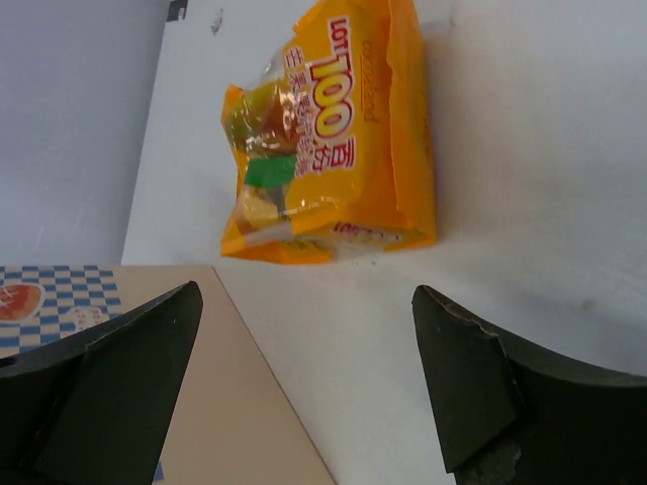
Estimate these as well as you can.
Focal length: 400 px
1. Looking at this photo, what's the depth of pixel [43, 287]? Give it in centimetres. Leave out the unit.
33.2
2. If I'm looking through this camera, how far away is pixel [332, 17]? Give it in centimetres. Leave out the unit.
19.5
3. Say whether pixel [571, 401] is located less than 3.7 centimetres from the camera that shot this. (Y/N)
N
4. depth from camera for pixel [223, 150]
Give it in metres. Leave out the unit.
0.455
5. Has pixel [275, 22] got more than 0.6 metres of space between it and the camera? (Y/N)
N
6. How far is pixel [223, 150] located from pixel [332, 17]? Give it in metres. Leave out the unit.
0.285
